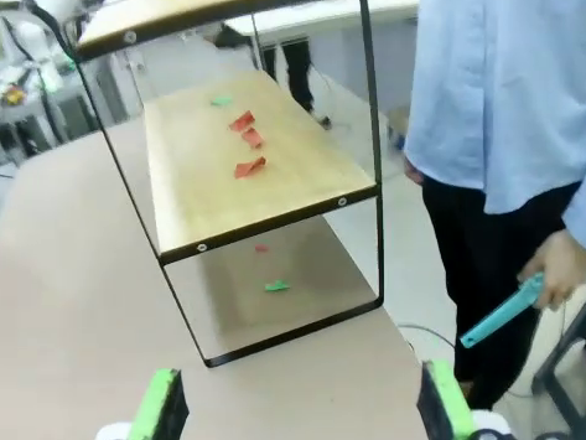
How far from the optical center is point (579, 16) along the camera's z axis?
0.41 meters

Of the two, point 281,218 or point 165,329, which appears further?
point 165,329

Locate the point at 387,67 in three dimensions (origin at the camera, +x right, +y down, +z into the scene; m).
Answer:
(0.691, -1.113, 3.087)

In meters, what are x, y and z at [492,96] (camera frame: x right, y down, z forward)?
(0.261, -0.163, 0.530)

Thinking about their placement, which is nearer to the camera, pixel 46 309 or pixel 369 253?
pixel 46 309

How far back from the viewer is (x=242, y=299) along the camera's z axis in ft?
1.74

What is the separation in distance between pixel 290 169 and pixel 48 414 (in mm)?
385

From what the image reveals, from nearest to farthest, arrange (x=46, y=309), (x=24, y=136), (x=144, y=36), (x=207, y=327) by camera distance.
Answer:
1. (x=144, y=36)
2. (x=207, y=327)
3. (x=46, y=309)
4. (x=24, y=136)

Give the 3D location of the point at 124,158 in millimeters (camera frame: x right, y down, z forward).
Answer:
(-360, -135, 905)

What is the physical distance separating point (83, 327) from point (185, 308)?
14.3cm

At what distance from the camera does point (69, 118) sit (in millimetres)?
2494

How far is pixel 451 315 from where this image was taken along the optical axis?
150.0cm

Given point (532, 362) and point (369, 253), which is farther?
point (369, 253)

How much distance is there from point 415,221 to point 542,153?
4.767ft

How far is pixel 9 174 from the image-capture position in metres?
2.27

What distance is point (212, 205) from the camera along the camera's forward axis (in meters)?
0.41

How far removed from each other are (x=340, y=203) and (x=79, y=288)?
41.6 centimetres

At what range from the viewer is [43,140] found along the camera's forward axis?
248.2 cm

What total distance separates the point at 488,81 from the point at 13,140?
8.002ft

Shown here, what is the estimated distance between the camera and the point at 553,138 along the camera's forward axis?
50.7cm

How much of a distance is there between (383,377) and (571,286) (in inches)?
14.99

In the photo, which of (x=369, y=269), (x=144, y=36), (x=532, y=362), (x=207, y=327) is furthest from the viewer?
(x=369, y=269)

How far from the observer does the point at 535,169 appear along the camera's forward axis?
0.54m
